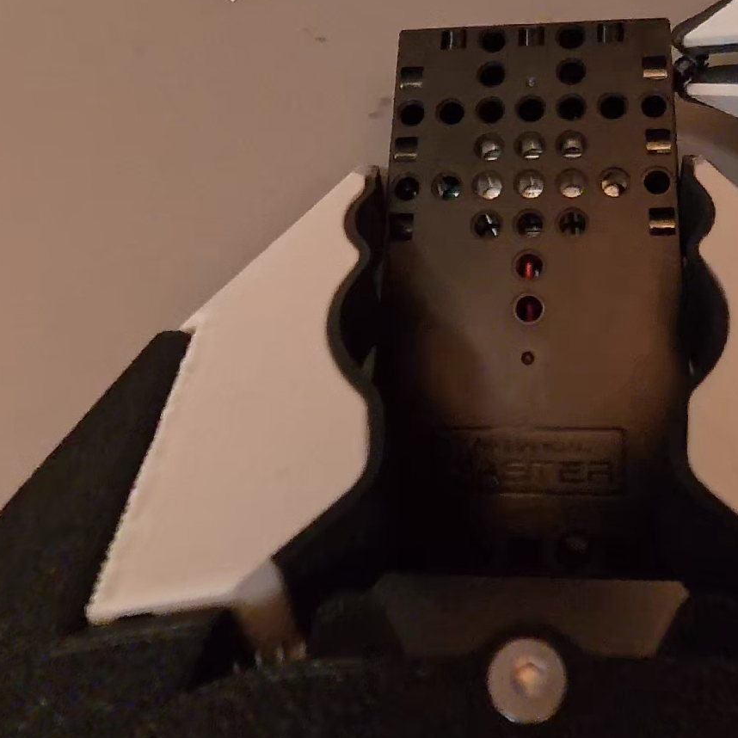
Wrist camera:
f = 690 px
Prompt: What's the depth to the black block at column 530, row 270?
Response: 12.5 centimeters

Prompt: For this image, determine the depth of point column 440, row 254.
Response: 12.8 centimeters

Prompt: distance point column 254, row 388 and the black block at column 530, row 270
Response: 6.0 centimeters

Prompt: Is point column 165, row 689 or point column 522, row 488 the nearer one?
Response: point column 165, row 689

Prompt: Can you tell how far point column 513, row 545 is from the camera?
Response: 11.9 centimeters

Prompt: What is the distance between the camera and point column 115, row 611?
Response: 7.2 centimeters

